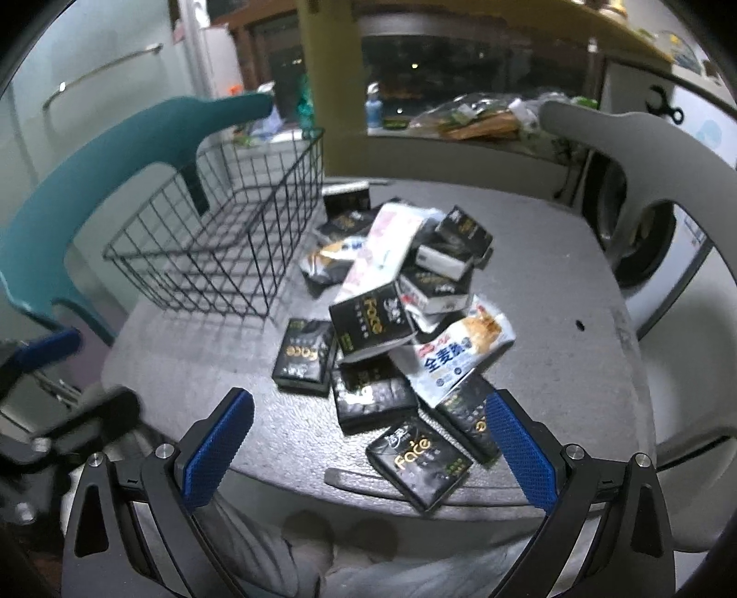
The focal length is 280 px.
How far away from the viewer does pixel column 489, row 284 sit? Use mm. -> 295
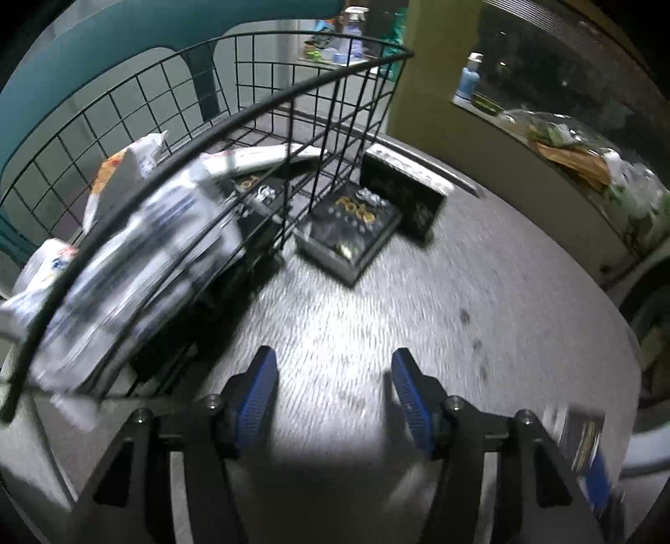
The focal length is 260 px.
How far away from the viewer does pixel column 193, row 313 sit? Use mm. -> 115
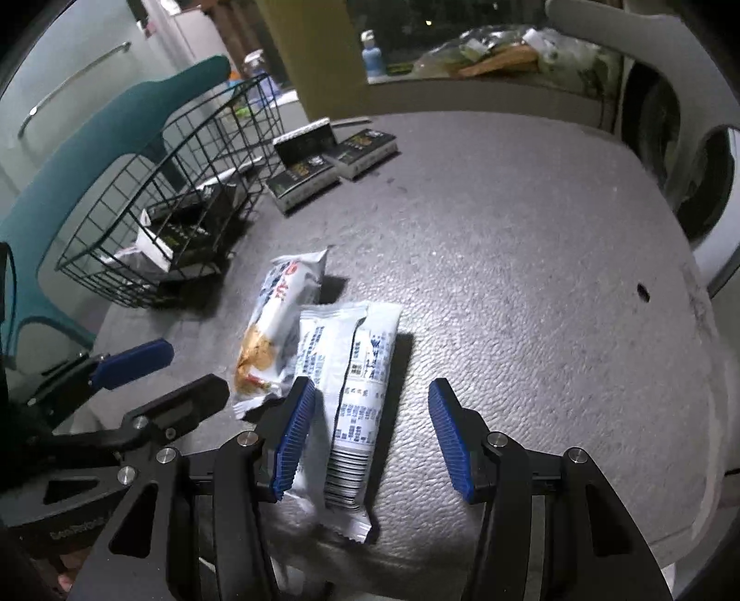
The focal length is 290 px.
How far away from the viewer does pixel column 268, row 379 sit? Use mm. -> 142
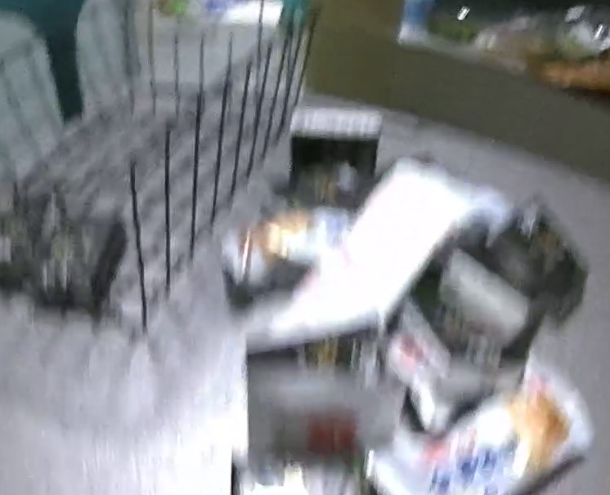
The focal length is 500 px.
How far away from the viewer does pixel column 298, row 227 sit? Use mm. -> 291
